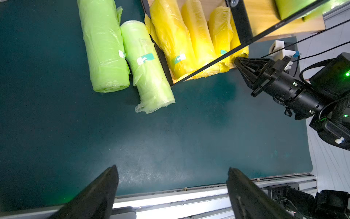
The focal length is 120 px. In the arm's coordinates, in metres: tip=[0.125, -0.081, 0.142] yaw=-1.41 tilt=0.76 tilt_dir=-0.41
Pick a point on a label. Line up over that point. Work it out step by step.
Label: at (146, 59)
Where the gripper would land: (136, 147)
Gap right in the picture ≈ -0.001 m
Gap up in the picture ≈ 0.133 m
Picture right, in the arm's axes = (cos(yaw), sin(yaw)) = (cos(-1.41), sin(-1.41)) = (0.160, -0.987)
Picture up, in the arm's axes = (-sin(yaw), cos(yaw)) = (0.987, 0.160)
Move = gap right × picture right + gap up × picture up = -0.001 × (0.160, -0.987) + 0.133 × (0.987, 0.160) = (0.131, 0.022) m
Target = tip + move = (0.125, -0.081) + (0.131, 0.022) = (0.256, -0.059) m
Length of the move = √(0.131² + 0.022²) = 0.133 m
Lined up to begin with (within 0.02 m)? 0.133 ≥ 0.02, so no
